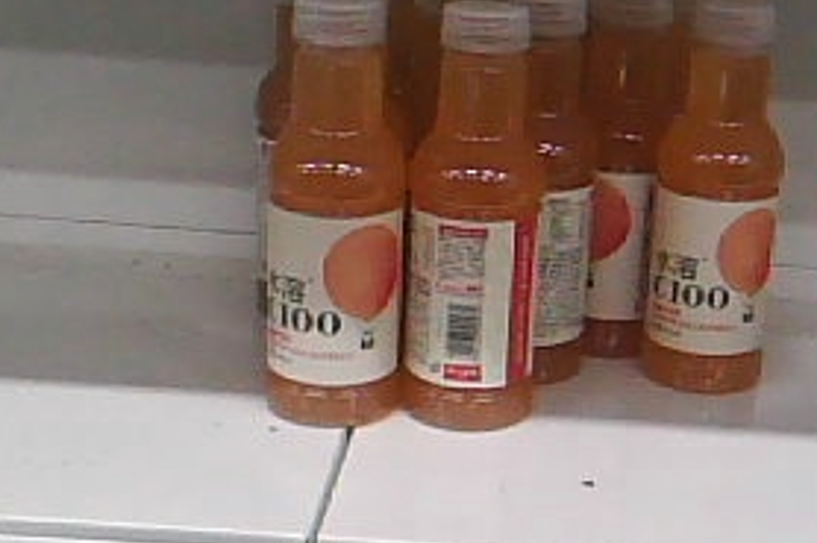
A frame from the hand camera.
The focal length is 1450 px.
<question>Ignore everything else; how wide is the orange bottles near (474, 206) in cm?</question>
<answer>5.7 centimetres</answer>
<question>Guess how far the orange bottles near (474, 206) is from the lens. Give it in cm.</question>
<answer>64.4 centimetres</answer>
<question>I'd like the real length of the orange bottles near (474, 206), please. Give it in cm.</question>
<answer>19.6 centimetres</answer>
